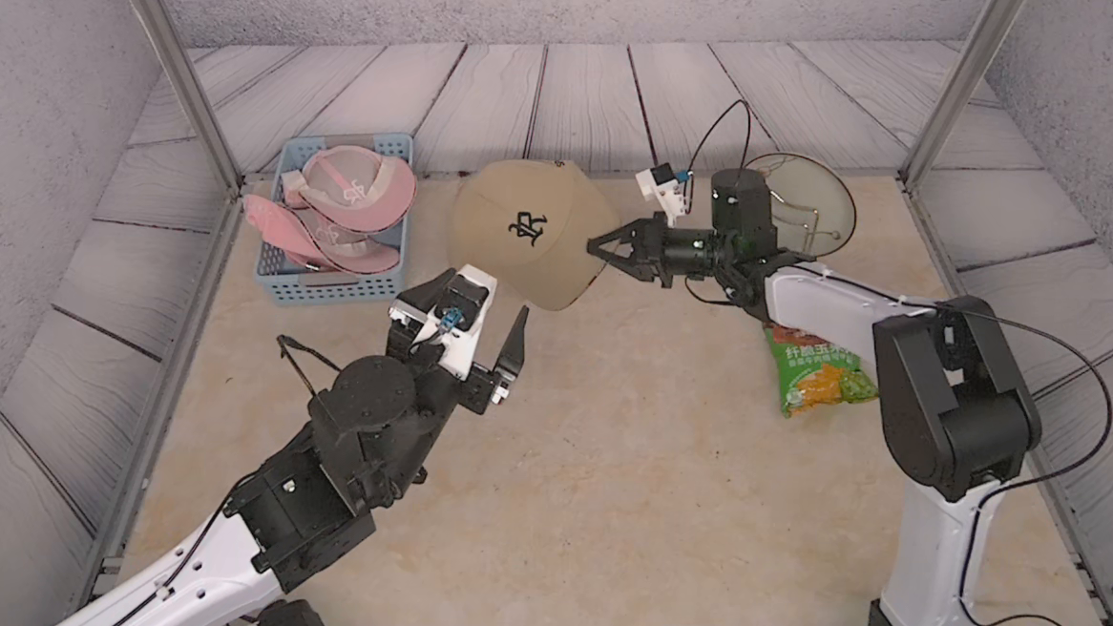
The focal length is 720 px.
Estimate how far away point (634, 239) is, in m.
0.870
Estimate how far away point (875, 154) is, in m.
1.244
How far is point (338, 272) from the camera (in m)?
0.947
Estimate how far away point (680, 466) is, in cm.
90.6
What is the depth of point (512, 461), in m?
0.911
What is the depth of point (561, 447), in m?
0.926
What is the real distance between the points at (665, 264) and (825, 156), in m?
0.561
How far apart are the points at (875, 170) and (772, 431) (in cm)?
57.2
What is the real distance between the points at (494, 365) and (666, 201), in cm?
35.5
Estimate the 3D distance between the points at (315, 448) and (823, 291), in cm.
46.0
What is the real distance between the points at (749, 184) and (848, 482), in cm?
40.8
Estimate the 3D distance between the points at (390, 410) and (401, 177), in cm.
69.7
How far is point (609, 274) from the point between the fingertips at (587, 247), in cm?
4.3
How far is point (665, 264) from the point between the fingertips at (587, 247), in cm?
10.5
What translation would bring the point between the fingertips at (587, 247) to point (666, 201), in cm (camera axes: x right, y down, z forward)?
9.6, -5.7, -1.6
